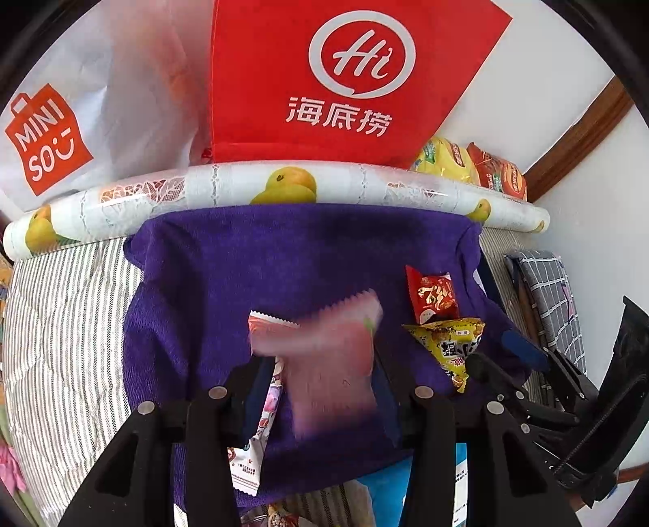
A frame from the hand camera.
Question: From the camera, how far is the surface at (151, 188)?
Answer: Roughly 147 millimeters.

Question: depth of the surface at (322, 154)
Answer: Roughly 223 millimeters.

Question: As seen in the photo, which lies farther from the camera: the surface at (527, 326) or the surface at (289, 311)?
Answer: The surface at (527, 326).

Question: Checking: how far is the surface at (478, 98) from my camera right now?
Answer: Roughly 254 millimeters.

Question: Estimate the camera's range to the surface at (144, 387).
Answer: Roughly 112 millimeters.

